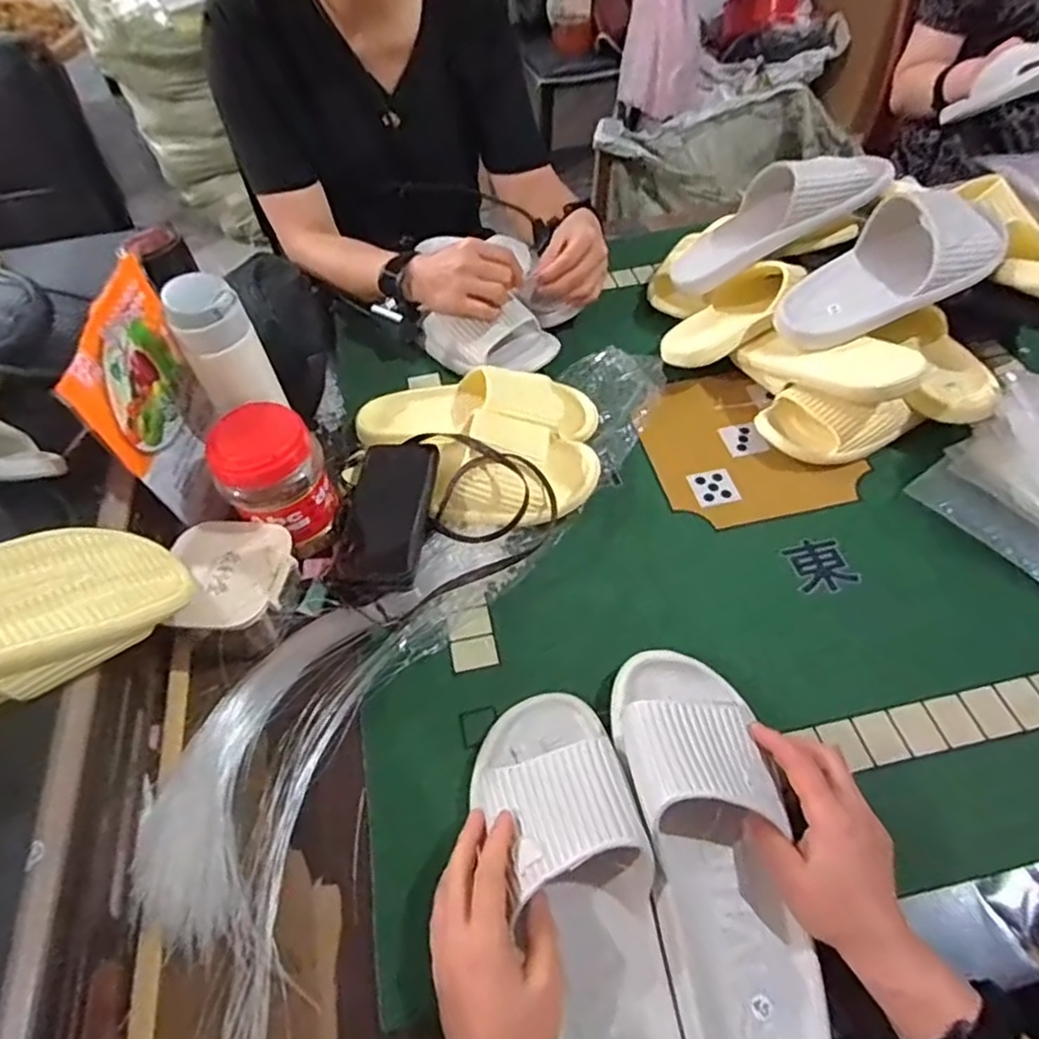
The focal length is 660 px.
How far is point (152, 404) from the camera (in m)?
0.60
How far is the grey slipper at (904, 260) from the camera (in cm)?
69.6
